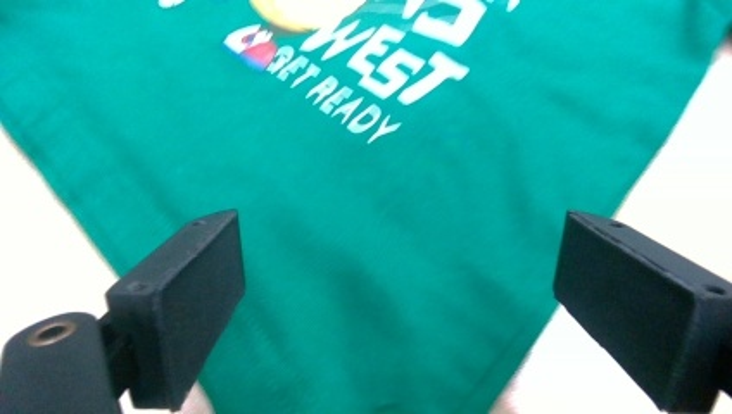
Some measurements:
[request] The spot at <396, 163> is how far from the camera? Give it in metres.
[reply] 0.157 metres
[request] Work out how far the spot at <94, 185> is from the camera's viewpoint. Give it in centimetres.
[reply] 16.0 centimetres
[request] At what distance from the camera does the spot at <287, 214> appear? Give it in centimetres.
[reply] 14.8 centimetres
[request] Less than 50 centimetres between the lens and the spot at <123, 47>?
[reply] yes
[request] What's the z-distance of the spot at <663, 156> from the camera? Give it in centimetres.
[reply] 15.4 centimetres
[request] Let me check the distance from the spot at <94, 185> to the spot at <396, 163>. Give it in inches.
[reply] 5.1 inches
